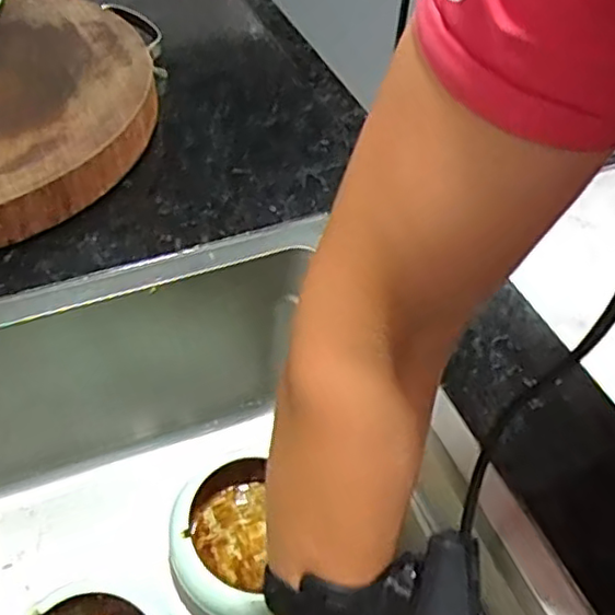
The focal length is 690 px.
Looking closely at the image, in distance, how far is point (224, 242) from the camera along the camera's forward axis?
0.495 metres

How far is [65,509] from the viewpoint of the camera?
1.840 feet

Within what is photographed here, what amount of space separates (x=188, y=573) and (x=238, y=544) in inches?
2.07

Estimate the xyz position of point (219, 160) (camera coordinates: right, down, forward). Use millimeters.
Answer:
(-74, -121, 562)

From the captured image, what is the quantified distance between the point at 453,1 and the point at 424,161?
5.1 centimetres

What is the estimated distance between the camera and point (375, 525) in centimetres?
32.8

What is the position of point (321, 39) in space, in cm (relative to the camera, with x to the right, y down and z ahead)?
(2.2, -50.6, 131.5)

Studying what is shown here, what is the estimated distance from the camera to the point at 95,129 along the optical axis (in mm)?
512

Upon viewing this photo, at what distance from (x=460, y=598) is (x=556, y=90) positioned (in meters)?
0.231

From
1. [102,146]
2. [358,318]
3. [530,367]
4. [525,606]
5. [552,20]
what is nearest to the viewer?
[552,20]

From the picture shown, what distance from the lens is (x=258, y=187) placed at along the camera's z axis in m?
0.541

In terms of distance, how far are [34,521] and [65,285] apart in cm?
22.3

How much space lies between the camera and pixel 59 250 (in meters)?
0.483

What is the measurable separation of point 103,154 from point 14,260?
10.4 cm

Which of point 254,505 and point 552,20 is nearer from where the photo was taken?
point 552,20

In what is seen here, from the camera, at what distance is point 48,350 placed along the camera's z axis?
473 mm

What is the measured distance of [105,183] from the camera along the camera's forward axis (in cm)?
51.7

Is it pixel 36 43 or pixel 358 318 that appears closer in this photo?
pixel 358 318

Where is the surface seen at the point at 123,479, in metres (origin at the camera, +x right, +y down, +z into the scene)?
(-0.159, 0.148, 0.577)

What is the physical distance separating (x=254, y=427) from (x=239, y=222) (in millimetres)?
191

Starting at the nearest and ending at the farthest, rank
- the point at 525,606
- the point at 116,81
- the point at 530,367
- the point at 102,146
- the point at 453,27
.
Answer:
the point at 453,27 → the point at 525,606 → the point at 530,367 → the point at 102,146 → the point at 116,81

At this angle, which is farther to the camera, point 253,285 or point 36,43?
point 36,43

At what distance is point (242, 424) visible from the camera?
604mm
